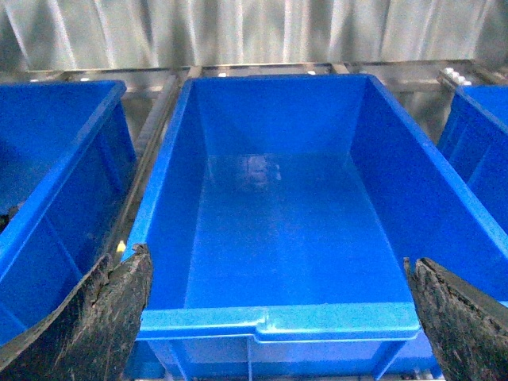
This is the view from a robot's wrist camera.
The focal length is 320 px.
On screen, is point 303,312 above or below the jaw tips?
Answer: Below.
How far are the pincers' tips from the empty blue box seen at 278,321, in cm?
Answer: 14.1 cm.
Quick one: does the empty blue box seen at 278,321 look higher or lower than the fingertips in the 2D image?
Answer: Lower.
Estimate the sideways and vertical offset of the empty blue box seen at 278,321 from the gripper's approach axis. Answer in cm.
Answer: Right by 0.9 cm, down by 12.0 cm.
